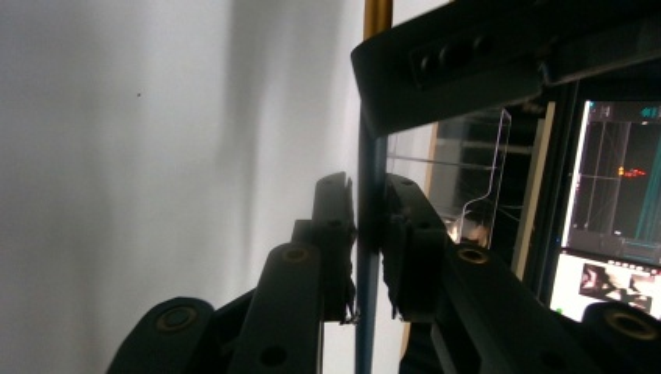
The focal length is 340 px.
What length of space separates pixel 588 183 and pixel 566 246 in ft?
0.947

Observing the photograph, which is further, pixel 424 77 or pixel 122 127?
pixel 122 127

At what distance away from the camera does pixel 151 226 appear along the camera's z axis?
14.2cm

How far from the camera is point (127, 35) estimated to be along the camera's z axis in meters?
0.121

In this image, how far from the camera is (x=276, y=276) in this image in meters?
0.066

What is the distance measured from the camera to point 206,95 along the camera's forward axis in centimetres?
15.2

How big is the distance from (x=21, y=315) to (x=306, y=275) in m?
0.108

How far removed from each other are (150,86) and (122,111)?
0.58 inches

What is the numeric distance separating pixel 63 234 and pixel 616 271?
6.005 ft

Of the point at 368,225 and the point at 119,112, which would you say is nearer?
the point at 368,225

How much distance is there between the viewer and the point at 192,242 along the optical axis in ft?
0.523

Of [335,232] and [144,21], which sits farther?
[144,21]

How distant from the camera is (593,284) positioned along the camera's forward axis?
1.423 metres

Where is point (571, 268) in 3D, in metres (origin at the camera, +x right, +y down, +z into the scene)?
(1.045, 0.356, 1.455)

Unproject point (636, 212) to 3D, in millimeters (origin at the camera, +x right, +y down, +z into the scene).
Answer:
(1235, 105, 1354)

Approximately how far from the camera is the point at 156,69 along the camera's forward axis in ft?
0.432

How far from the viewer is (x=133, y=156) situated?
0.130 meters

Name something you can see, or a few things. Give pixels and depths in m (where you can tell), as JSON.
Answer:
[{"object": "blue shaft", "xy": [368, 328]}, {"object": "lit monitor", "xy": [615, 203], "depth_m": 1.385}]
